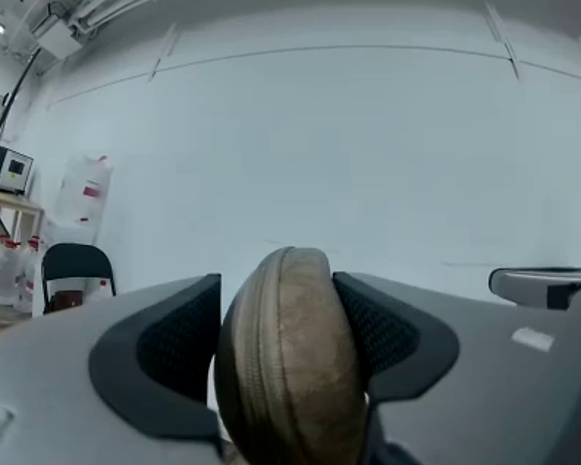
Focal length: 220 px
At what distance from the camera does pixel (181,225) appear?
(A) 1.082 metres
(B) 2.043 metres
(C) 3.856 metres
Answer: (A)
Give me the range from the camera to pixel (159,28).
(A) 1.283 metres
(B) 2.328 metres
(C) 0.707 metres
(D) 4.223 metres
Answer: (A)
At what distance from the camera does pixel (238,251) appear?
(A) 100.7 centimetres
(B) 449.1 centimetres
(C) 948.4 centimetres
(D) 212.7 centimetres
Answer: (A)
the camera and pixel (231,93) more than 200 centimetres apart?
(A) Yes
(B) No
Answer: (B)
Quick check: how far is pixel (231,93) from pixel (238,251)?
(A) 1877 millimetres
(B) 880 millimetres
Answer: (B)
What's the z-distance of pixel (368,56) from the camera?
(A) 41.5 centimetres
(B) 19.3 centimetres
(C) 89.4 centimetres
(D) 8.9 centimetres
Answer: (C)
